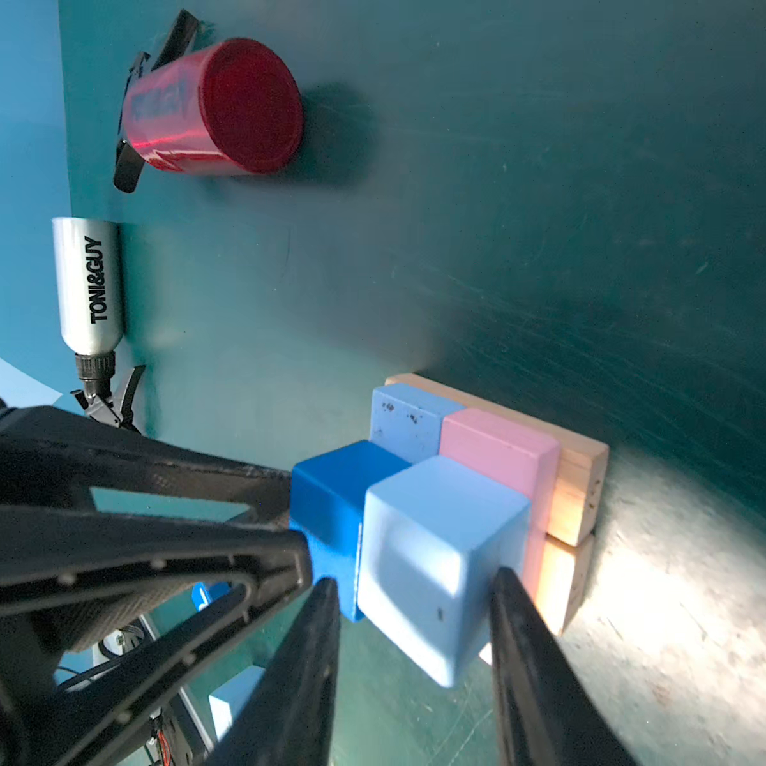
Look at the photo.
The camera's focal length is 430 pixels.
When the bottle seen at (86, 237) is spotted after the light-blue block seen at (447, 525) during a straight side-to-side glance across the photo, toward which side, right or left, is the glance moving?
Left
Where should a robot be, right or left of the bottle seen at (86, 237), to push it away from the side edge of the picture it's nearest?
Left
